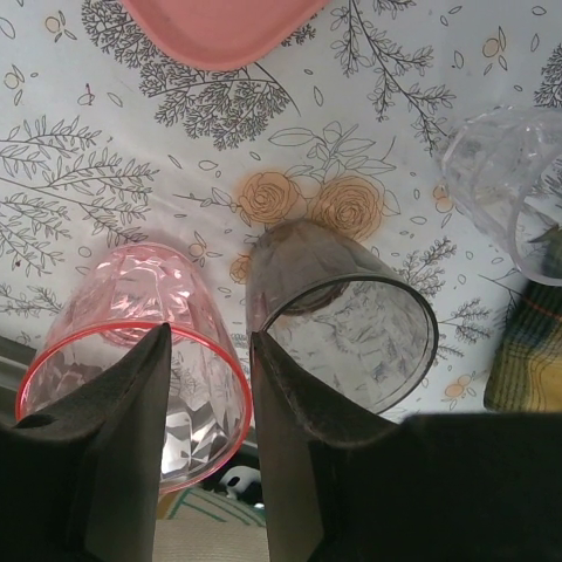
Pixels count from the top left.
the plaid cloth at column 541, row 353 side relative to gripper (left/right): right
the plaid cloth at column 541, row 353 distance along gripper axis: 2 inches
